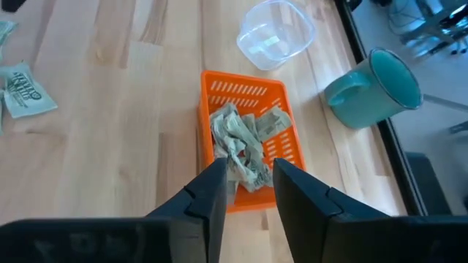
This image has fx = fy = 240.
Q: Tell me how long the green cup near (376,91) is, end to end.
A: About 5.4 in.
